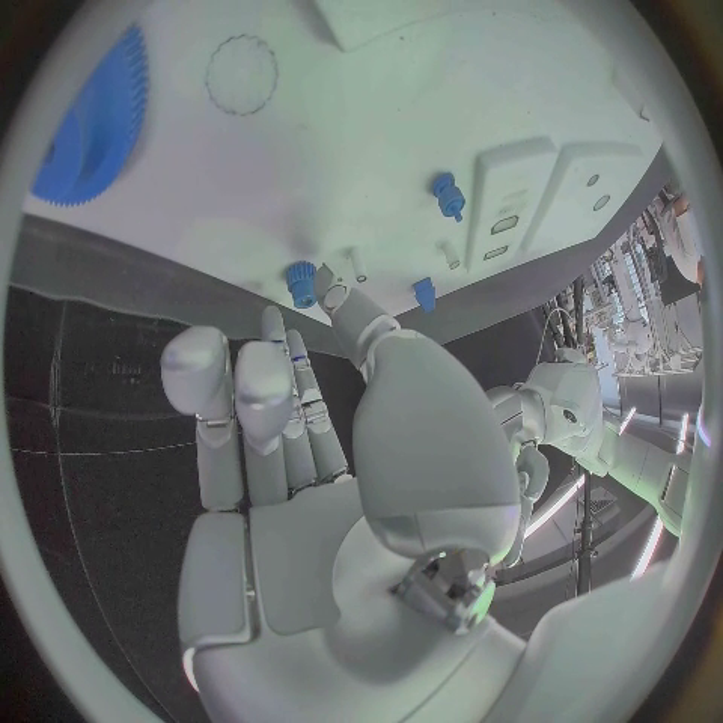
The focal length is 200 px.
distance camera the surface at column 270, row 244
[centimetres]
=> ~10.7 centimetres
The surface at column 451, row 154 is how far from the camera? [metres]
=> ~0.075 metres
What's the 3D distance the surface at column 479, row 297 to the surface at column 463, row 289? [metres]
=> ~0.069 metres
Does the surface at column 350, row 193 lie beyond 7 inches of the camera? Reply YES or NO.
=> NO
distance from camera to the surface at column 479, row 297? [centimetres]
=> ~28.5 centimetres
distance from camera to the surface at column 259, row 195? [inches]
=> ~3.0 inches
